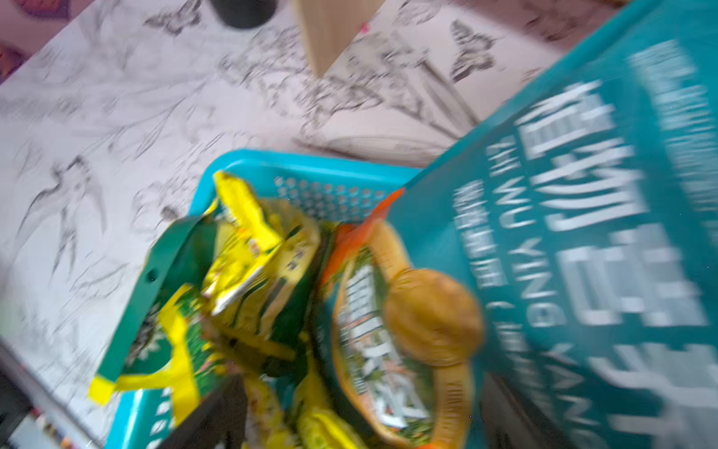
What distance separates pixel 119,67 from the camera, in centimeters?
I'd say 42.4 centimeters.
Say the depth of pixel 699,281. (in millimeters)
Looks like 84 millimeters.
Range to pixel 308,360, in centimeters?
The camera is 23.6 centimeters from pixel 308,360.
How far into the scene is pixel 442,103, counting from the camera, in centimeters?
It's 37.0 centimeters away.
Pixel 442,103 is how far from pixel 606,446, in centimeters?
The distance is about 34.6 centimeters.
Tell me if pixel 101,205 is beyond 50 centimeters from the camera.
No
